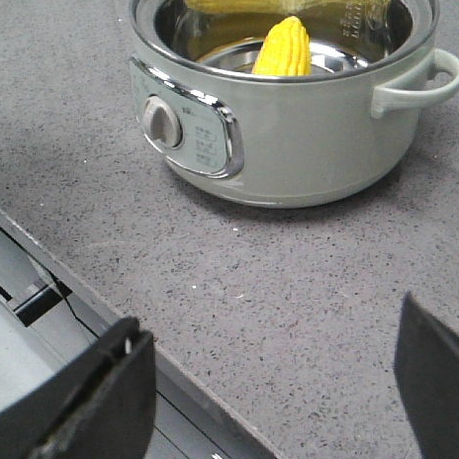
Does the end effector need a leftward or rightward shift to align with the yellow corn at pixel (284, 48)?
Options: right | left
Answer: right
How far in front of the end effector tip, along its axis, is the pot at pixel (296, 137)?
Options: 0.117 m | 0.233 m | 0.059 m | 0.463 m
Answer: 0.233 m
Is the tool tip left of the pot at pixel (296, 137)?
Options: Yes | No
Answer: Yes
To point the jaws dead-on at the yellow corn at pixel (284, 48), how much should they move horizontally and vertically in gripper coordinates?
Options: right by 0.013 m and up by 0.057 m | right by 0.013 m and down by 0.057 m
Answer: right by 0.013 m and up by 0.057 m
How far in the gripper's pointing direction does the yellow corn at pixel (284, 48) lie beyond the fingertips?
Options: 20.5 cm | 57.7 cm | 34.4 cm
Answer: 34.4 cm
